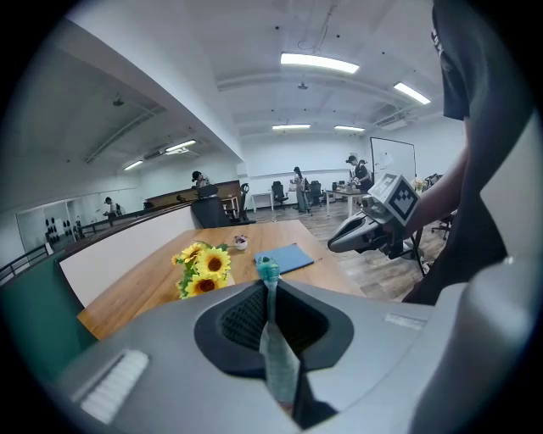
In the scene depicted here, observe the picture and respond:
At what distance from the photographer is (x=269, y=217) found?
13.776 ft

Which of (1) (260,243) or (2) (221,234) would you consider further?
(2) (221,234)

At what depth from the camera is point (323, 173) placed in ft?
16.453

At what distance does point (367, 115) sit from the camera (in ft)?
10.366

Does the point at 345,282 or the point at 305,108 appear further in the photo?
the point at 305,108

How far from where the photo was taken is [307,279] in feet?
1.287

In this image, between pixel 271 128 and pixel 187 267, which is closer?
pixel 187 267

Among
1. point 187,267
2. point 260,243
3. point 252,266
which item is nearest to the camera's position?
point 187,267

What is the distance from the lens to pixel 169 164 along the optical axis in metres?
4.369

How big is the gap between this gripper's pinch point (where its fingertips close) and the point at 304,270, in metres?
0.376

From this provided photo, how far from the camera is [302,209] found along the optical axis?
14.336ft

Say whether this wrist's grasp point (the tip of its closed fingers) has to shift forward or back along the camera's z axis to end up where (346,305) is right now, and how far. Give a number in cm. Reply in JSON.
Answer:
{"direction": "back", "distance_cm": 5.1}

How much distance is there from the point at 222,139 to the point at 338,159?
468.8 centimetres

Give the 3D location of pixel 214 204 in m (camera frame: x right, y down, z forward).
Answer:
(-0.692, -0.140, 1.474)

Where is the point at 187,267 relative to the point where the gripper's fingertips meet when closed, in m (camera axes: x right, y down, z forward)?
(-0.234, 0.086, 0.187)

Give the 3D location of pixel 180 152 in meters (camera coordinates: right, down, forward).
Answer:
(-3.494, -2.469, 4.007)

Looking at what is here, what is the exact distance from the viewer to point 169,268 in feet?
1.600

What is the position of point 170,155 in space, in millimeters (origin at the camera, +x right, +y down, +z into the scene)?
(-4184, -2518, 4187)

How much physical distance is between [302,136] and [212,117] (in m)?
3.944

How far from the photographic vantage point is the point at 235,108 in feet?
9.742

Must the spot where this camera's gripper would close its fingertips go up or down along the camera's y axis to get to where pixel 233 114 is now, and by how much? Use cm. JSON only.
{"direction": "up", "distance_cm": 317.9}

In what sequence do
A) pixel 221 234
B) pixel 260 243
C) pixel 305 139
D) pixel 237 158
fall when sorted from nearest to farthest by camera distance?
pixel 260 243 → pixel 221 234 → pixel 237 158 → pixel 305 139

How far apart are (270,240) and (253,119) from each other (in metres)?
4.524

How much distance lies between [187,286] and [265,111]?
15.057 feet

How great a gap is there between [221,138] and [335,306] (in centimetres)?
320.0

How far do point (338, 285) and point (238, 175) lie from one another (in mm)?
5148

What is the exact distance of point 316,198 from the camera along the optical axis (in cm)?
501.3
